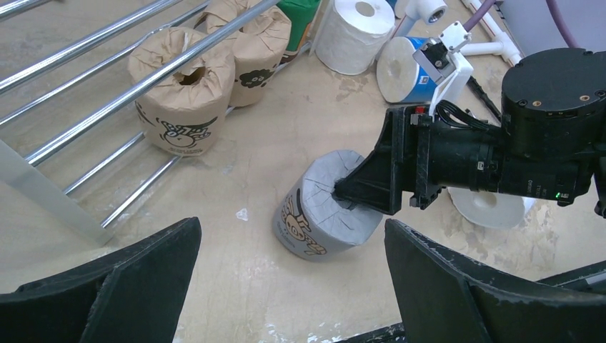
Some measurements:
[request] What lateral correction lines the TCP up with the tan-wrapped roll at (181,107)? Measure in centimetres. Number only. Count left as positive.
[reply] 11.5
